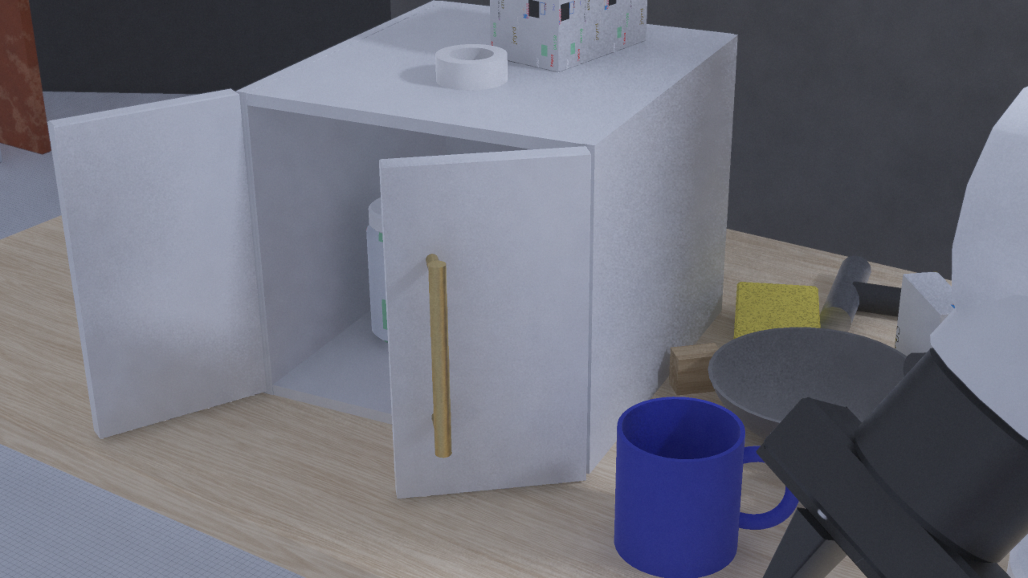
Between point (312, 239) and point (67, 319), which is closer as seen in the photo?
point (312, 239)

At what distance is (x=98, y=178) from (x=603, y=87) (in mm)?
350

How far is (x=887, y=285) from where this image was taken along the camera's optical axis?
4.195 feet

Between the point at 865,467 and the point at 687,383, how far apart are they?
606 mm

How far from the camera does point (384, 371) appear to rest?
112.3 cm

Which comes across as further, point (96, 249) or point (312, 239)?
point (312, 239)

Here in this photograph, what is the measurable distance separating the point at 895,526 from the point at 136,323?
674 mm

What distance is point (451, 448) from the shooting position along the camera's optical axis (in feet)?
3.036

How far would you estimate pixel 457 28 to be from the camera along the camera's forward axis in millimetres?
1159

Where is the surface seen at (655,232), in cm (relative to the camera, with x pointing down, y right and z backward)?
(-4.1, 10.2, -103.8)

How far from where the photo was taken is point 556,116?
956 mm

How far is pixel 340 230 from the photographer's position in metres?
1.154

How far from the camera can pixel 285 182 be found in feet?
3.513

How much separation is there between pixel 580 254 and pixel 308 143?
27.5 centimetres

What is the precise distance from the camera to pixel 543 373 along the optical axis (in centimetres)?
95.0

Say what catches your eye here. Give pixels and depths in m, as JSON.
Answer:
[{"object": "block", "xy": [691, 368], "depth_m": 1.095}, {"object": "bowl", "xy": [801, 372], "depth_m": 1.102}]

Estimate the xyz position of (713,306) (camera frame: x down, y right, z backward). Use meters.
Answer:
(0.014, 0.166, -1.209)

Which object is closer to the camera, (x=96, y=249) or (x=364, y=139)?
(x=96, y=249)
